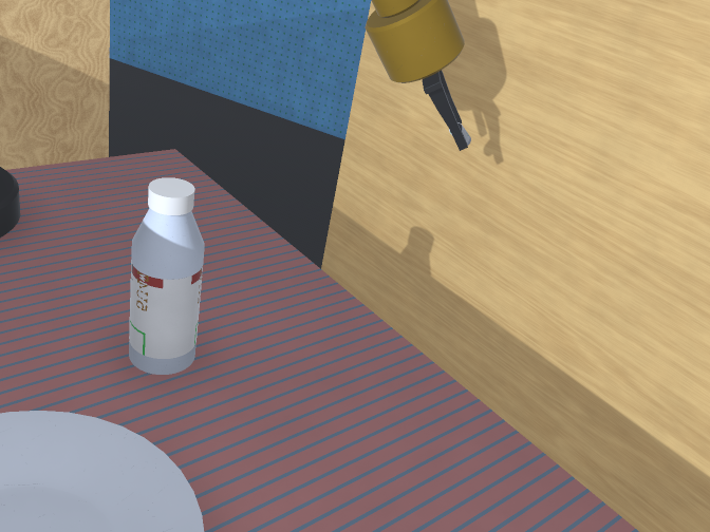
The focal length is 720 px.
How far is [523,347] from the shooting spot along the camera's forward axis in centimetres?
89.6

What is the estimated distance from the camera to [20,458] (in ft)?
1.400

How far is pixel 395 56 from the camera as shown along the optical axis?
678 millimetres

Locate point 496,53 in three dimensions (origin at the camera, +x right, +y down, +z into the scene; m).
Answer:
(0.162, -0.244, 0.836)

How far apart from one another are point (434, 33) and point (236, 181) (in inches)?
85.65

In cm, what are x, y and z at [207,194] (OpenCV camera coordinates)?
(-16.1, -7.8, 78.6)

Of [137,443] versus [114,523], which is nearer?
[114,523]

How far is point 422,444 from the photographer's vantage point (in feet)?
1.693

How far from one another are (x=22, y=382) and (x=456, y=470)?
0.306 m

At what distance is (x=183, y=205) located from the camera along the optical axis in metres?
0.471

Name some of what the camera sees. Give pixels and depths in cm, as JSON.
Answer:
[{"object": "bottle", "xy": [166, 281], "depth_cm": 48.6}]

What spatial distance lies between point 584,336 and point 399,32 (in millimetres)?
401

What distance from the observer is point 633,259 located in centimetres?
76.0

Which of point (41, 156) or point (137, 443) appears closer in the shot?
point (137, 443)

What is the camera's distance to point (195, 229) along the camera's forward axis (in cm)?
49.1

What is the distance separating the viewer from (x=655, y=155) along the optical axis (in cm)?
71.9

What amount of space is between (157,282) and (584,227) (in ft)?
1.626
